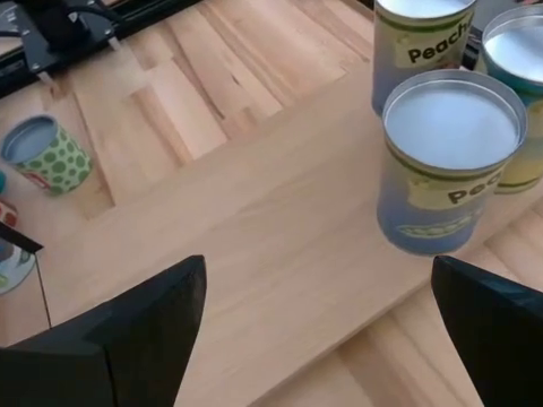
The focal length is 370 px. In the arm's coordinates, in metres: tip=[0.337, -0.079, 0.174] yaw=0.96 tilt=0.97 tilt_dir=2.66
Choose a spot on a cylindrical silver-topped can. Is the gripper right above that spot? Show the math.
Cylindrical silver-topped can: pixel (422, 26)
Spot straight below the gripper: (353, 376)
Gap right in the image ~ 0.068 m
Gap up in the image ~ 0.177 m
Image right, in the arm's axes = (cos(yaw), sin(yaw)) = (cos(0.96), sin(0.96)) = (0.574, 0.819)
Image up, in the arm's axes = (-sin(yaw), cos(yaw)) = (-0.819, 0.574)
Move = gap right * image right + gap up * image up = 0.068 * (0.574, 0.819) + 0.177 * (-0.819, 0.574) = (-0.106, 0.157) m
Target = tip + move = (0.337, -0.079) + (-0.106, 0.157) = (0.231, 0.078) m
Length of the move = sqrt((-0.106)**2 + 0.157**2) = 0.189 m
Lined up (within 0.02 m)? 0.189 >= 0.02, so no
